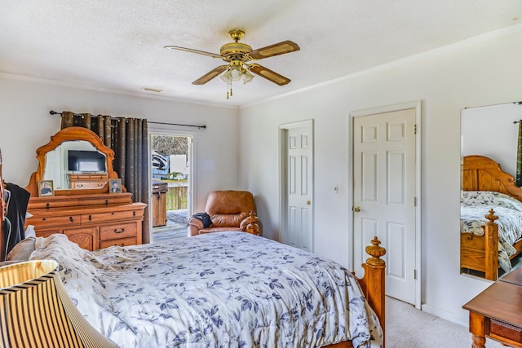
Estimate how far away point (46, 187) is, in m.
3.711
